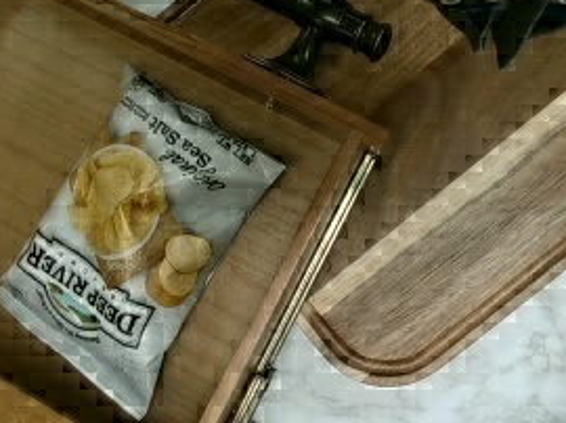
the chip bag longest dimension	17.5 cm
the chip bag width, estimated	10.6 cm
